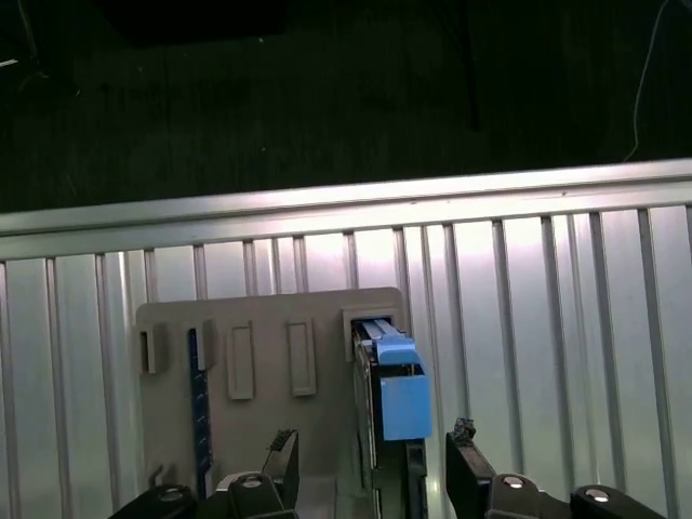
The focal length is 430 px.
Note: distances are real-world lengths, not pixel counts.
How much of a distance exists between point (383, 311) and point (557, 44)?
1.19 metres

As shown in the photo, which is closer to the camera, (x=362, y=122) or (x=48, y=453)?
(x=48, y=453)

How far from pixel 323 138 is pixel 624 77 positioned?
2.775 ft

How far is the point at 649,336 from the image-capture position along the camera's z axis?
33.8cm

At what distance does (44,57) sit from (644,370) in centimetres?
146.4

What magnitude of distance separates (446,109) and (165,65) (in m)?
0.76

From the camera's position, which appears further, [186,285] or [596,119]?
[596,119]

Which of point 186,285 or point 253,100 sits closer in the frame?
point 186,285

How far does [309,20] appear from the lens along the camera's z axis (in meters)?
1.15

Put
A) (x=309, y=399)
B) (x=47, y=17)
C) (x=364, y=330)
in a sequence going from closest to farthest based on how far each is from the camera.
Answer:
(x=364, y=330)
(x=309, y=399)
(x=47, y=17)

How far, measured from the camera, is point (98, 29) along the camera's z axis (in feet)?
3.72

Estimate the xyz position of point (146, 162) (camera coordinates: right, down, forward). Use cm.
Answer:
(-53.4, -27.1, 113.5)

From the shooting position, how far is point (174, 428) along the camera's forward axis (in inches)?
12.74

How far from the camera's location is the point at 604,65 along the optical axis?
3.817 feet

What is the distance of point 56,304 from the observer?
0.33 meters

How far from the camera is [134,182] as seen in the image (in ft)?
3.72

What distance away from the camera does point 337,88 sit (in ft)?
3.74

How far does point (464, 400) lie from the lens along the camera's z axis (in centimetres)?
33.7

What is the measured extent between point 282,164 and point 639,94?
996 mm

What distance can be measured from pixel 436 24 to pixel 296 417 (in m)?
1.16

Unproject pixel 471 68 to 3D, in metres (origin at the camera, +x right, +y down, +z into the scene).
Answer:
(0.338, -0.526, 1.142)

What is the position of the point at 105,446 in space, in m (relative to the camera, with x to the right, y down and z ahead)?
(-0.188, 0.142, 0.330)

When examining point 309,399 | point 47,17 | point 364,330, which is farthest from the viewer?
point 47,17
